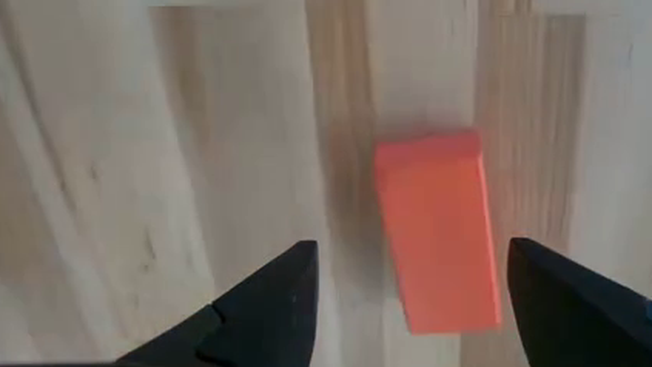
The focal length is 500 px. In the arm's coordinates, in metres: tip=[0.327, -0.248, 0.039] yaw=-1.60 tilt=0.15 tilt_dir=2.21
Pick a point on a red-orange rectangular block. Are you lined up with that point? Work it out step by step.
Red-orange rectangular block: pixel (429, 167)
Where the gripper would land: (423, 197)
Gap right in the image ~ 0.001 m
Gap up in the image ~ 0.008 m
Image right, in the arm's axes = (cos(yaw), sin(yaw)) = (cos(-1.60), sin(-1.60)) = (-0.029, -1.000)
Image up, in the arm's axes = (-sin(yaw), cos(yaw)) = (1.000, -0.029)
Move = gap right * image right + gap up * image up = 0.001 * (-0.029, -1.000) + 0.008 * (1.000, -0.029) = (0.008, -0.001) m
Target = tip + move = (0.327, -0.248) + (0.008, -0.001) = (0.335, -0.249) m
Distance to move = sqrt(0.008**2 + (-0.001)**2) = 0.008 m
Lined up (within 0.02 m)? 0.008 < 0.02, so yes
